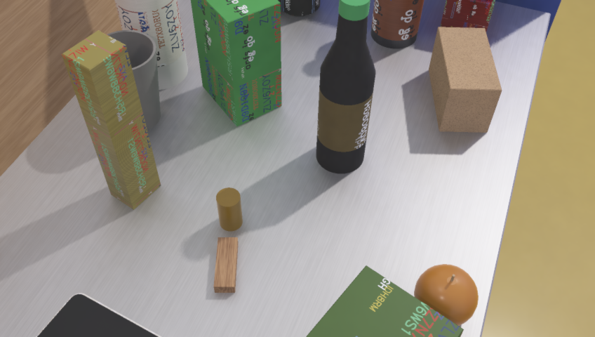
Determine the distance from the box at <240, 55> to the cylinder at <229, 209>. 18.5 centimeters.
Report the depth value at the spot at <194, 140>. 79.1 centimeters.
What distance is the block at <226, 265> from the camera at? 65.7 centimeters.
Quick check: how far is the spot at <194, 140> from the spot at <163, 247>? 16.3 centimeters.
Depth-wise, which is further back, the spot at <436, 299> or the spot at <163, 247>? The spot at <163, 247>.
Out of the cylinder at <229, 209> and the spot at <535, 183>, which is closer in? The cylinder at <229, 209>.
